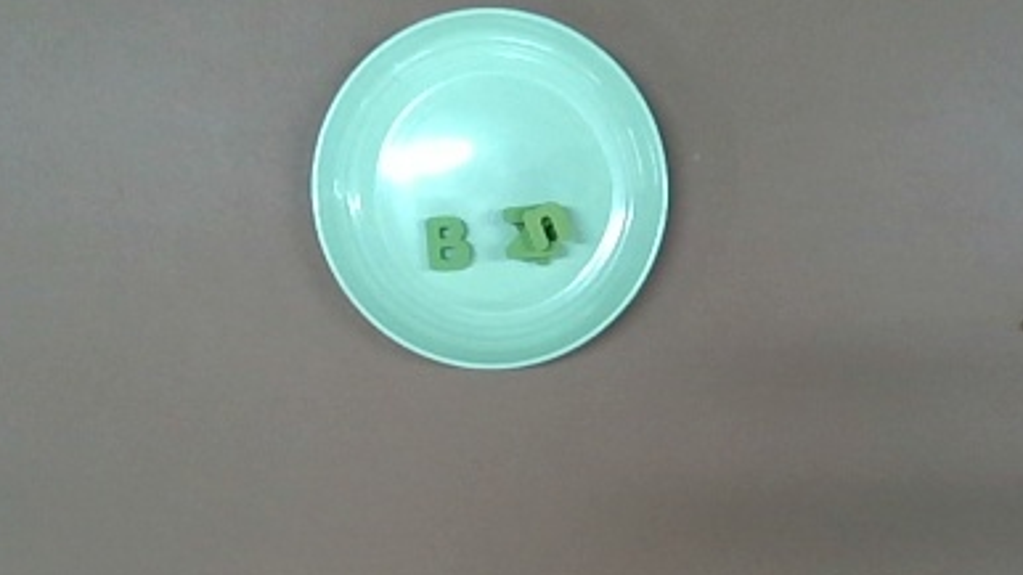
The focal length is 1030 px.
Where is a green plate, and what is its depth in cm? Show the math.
Position in the image: (488, 155)
Opposite edges: (490, 9), (490, 366)
Size in pixels = 366 - 9 = 357 px
Actual size ≈ 19.9 cm
Depth = focal length × actual size / size in pixels = 1030 × 19.9 / 357 = 57.4 cm
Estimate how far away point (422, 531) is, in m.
0.63
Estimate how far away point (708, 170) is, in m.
0.60
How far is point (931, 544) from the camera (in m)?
0.64
